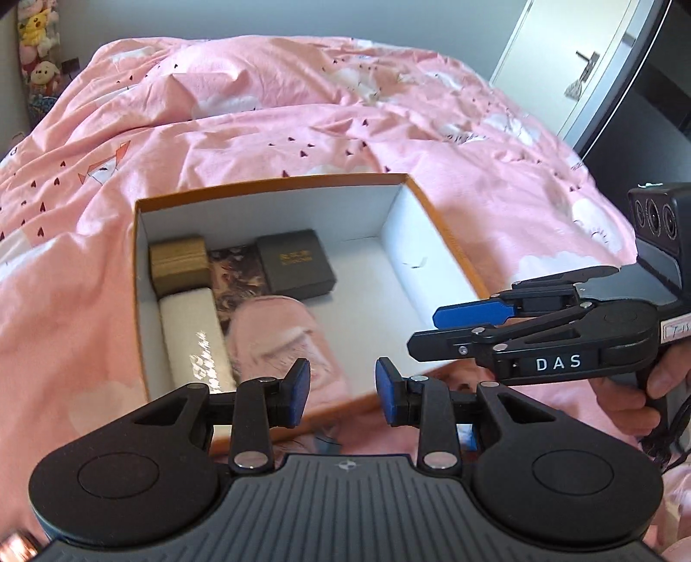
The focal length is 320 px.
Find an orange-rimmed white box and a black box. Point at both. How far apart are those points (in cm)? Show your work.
Orange-rimmed white box: at (436, 225), depth ≈ 32.9 cm
Black box: at (298, 263), depth ≈ 34.1 cm
Gap across the image ≈ 15.2 cm
Depth gap = 34.1 − 32.9 = 1.2 cm
Straight-line distance = √(gap across the image² + depth gap²) = √(15.2² + 1.2²) = 15.2 cm
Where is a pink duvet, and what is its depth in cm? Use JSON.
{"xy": [302, 113], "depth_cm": 51.9}
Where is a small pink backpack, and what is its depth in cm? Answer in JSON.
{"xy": [281, 337], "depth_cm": 26.2}
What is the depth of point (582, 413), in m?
0.256
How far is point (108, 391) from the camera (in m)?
0.209
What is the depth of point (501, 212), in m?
0.417
